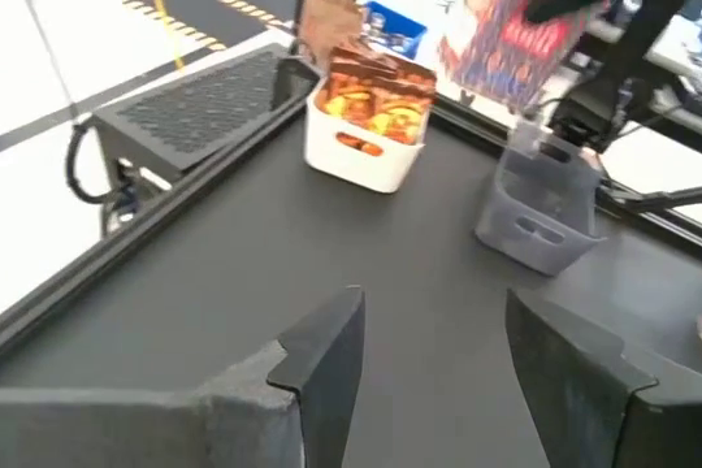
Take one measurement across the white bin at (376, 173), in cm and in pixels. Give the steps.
Physical size ≈ 12.8 cm
Edges: (307, 123), (416, 156)
Size in pixels = √((416 - 307)² + (156 - 123)²) = 114 px
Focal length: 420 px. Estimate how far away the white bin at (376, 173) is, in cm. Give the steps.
Distance from the camera = focal length · physical size / size in pixels = 420 · 12.8 / 114 = 47.2 cm
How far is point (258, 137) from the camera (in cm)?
50.7
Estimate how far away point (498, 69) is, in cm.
24.7
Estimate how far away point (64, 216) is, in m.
1.288
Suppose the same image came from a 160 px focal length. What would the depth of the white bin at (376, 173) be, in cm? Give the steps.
Distance from the camera = focal length · physical size / size in pixels = 160 · 12.8 / 114 = 18.0 cm
